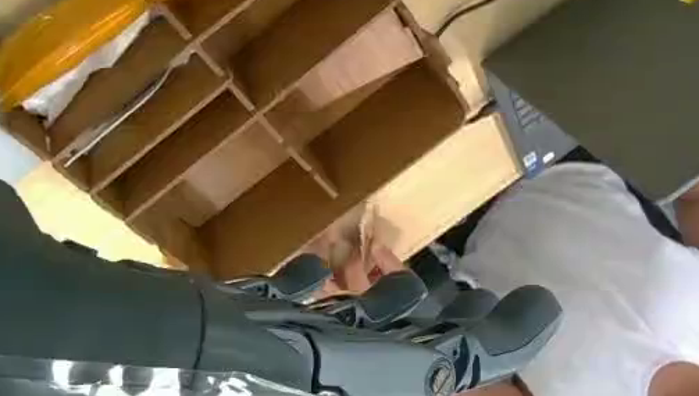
**What distance is pixel column 300, row 182 from the camera at? (in centimeters)**
40.3 centimetres.

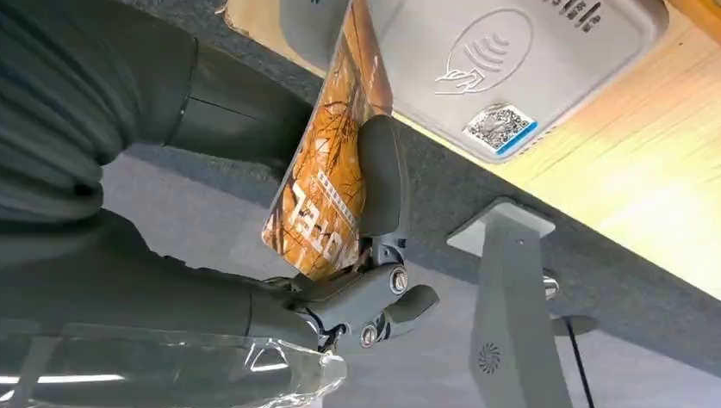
**What distance is pixel column 518, row 126 from the camera at? (in centimeters)**
16.3 centimetres.

